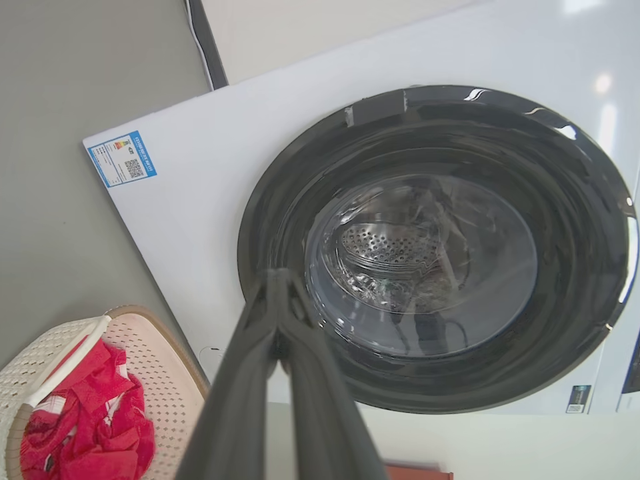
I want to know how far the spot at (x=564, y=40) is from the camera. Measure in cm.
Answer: 34.3 cm
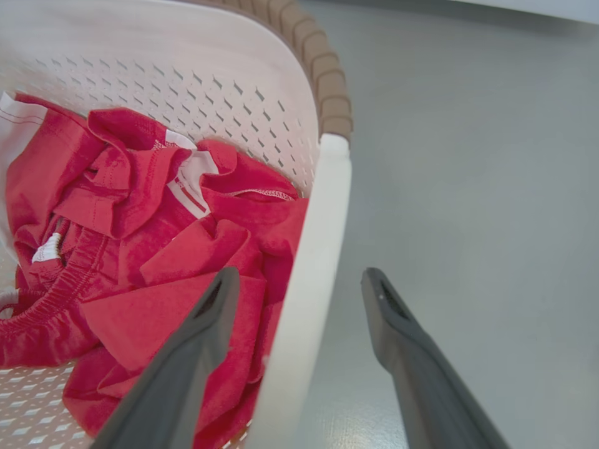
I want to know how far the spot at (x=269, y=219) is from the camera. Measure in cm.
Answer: 19.4 cm
